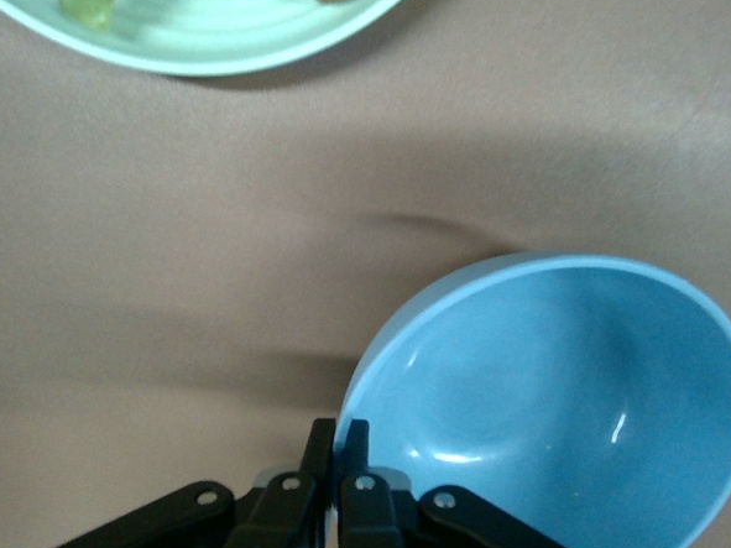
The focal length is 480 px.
> Is it pixel (141, 322) or pixel (410, 22) that's closer to the camera?
A) pixel (141, 322)
B) pixel (410, 22)
B)
> Is it pixel (460, 229) or pixel (193, 53) that's closer to the camera?
A) pixel (460, 229)
B) pixel (193, 53)
B)
> Estimate the true distance between pixel (230, 229) and pixel (460, 229).
A) 56mm
B) 90mm
B)
